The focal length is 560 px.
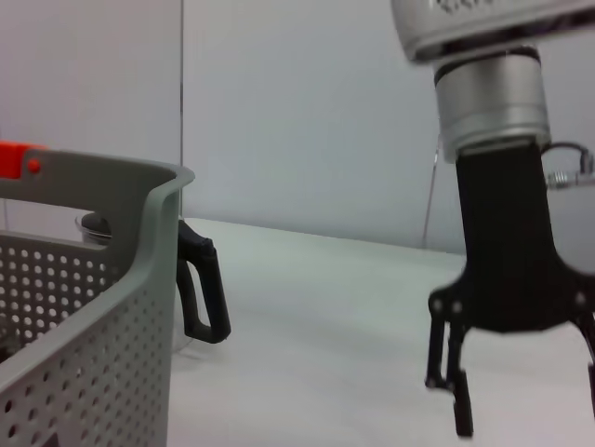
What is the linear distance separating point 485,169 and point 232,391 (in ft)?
0.889

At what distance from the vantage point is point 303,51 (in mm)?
806

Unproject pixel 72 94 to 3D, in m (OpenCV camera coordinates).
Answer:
(-0.311, -0.188, 0.813)

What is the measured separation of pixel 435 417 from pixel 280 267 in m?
0.321

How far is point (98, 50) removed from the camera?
834 mm

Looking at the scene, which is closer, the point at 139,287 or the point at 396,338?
the point at 139,287

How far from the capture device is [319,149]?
0.844m

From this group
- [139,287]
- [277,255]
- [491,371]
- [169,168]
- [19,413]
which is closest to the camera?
[19,413]

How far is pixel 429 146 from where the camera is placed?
81.2 cm

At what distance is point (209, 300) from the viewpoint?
1.576 feet

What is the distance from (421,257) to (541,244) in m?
0.503

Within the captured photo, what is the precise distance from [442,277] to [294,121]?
0.309 meters

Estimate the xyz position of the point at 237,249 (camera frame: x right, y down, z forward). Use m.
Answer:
(-0.075, 0.031, 0.786)

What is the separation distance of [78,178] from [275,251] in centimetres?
43.5

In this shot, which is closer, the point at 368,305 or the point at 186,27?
the point at 368,305

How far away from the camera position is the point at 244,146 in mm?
866

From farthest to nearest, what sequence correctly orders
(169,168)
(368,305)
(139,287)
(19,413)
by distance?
1. (368,305)
2. (169,168)
3. (139,287)
4. (19,413)

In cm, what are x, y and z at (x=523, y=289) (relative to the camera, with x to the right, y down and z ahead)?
(12.5, 3.3, 30.6)

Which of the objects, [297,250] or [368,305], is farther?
[297,250]

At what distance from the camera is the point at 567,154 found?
30.57 inches

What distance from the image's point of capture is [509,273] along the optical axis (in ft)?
1.013

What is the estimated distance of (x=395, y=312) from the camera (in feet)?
2.059

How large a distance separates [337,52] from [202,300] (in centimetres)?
41.4
